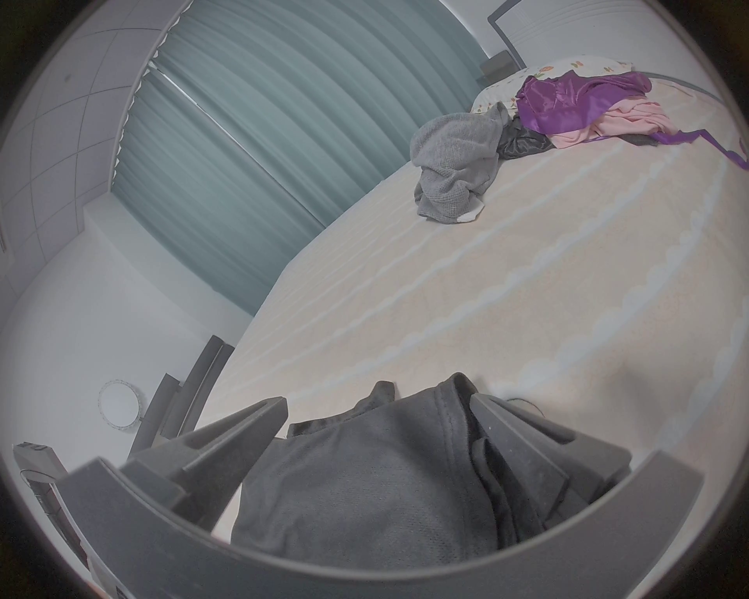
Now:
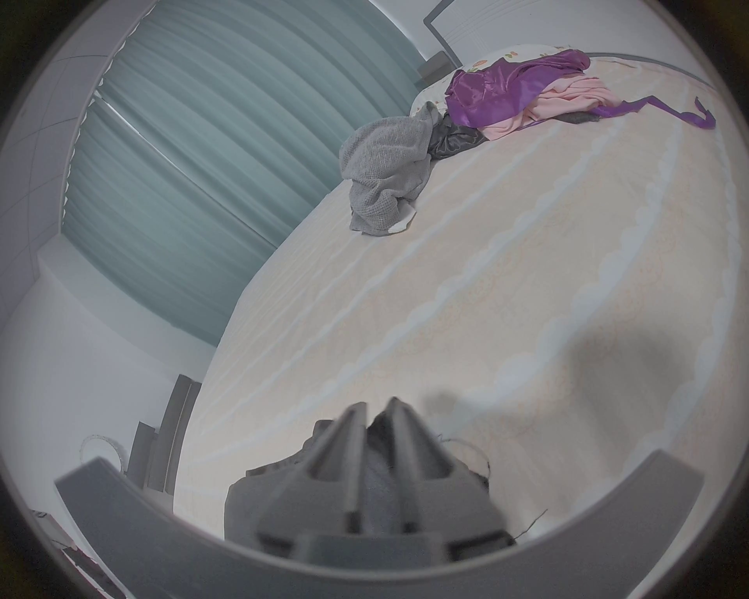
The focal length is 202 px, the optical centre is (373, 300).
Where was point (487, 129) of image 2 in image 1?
[555, 137]
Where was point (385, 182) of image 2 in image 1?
[459, 173]
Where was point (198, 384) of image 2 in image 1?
[230, 346]
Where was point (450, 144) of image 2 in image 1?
[519, 146]
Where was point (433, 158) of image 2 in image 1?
[501, 157]
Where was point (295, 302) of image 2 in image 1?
[351, 276]
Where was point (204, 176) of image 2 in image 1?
[261, 151]
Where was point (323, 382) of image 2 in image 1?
[384, 349]
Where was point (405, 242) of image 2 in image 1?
[474, 232]
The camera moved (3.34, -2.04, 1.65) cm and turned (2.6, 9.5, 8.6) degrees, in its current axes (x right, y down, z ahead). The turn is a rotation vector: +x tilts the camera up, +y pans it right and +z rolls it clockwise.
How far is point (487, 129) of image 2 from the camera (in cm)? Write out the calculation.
In image 1: (555, 137)
Lens distortion: too large to triangulate
Depth by eye ≈ 22.2 cm
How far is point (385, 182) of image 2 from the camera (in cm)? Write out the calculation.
In image 1: (459, 173)
Lens distortion: too large to triangulate
Depth by eye ≈ 23.1 cm
